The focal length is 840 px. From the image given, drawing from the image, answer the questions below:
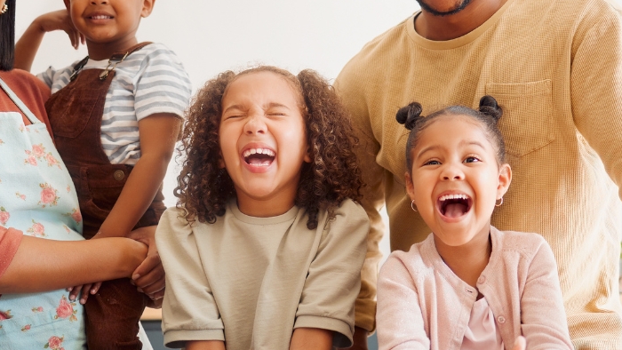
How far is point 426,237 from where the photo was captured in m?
1.40

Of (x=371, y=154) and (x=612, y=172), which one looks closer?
(x=612, y=172)

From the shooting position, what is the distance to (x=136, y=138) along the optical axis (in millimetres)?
1552

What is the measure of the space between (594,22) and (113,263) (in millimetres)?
857

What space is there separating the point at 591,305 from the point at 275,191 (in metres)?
0.54

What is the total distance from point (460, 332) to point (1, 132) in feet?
2.45

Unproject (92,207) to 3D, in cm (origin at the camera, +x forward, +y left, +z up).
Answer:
(150, 39, -6)

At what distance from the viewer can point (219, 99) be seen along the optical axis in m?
1.45

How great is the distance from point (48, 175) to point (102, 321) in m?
0.24

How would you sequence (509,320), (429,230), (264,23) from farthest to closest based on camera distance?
(264,23), (429,230), (509,320)

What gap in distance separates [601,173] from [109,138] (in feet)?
2.84

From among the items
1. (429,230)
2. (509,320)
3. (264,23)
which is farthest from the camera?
(264,23)

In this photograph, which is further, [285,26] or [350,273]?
[285,26]

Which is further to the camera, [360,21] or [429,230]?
[360,21]

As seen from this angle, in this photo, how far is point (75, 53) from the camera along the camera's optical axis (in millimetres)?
2753

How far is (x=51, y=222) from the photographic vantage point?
4.29 feet

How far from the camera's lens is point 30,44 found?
223 cm

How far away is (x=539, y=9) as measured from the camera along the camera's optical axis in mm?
1463

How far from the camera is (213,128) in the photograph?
143cm

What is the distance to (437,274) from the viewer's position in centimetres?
123

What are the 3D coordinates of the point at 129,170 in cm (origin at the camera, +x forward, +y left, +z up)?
(152, 33, 1)

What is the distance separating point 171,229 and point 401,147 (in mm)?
419

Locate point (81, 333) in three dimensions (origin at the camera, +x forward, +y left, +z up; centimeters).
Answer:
(129, 35, -24)
